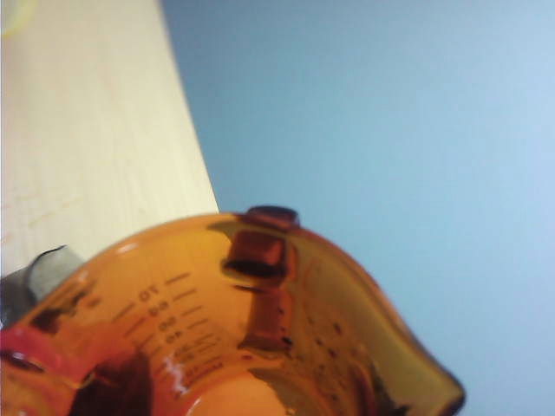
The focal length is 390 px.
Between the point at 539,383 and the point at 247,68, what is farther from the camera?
the point at 247,68

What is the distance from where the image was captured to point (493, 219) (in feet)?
1.75

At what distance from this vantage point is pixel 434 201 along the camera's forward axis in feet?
1.83

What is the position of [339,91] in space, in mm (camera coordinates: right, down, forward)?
(86, -175, 599)

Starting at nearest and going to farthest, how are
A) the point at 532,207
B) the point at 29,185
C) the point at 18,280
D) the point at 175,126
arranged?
the point at 18,280
the point at 29,185
the point at 532,207
the point at 175,126

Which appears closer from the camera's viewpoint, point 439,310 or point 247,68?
point 439,310

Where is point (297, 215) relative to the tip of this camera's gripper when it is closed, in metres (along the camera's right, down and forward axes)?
(0.034, -0.023, 0.533)

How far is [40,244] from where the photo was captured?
0.36 metres

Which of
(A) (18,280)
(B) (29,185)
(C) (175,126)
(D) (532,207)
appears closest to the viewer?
(A) (18,280)

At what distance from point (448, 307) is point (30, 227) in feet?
1.69

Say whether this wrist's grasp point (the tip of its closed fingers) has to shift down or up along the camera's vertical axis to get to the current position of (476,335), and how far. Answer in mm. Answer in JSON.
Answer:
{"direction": "down", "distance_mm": 140}

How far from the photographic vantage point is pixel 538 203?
51.5cm

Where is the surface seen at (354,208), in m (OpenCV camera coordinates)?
(0.109, 0.003, 0.596)

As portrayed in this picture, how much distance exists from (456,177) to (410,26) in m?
0.22

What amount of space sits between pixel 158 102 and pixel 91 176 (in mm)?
215

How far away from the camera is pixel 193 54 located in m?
0.69

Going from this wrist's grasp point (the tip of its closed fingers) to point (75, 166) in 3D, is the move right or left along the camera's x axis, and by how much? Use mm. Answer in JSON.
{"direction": "left", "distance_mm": 211}

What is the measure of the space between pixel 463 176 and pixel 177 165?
1.358 ft

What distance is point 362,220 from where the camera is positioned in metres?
0.59

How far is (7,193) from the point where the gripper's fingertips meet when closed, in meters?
0.34

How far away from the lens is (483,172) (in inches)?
21.04

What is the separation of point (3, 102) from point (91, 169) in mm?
104

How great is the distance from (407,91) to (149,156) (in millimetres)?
374

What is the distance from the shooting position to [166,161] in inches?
22.82

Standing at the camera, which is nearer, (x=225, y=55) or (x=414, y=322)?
(x=414, y=322)

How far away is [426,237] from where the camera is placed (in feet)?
1.84

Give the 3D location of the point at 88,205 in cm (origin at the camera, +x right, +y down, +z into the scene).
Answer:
(-20.6, -0.1, 42.0)
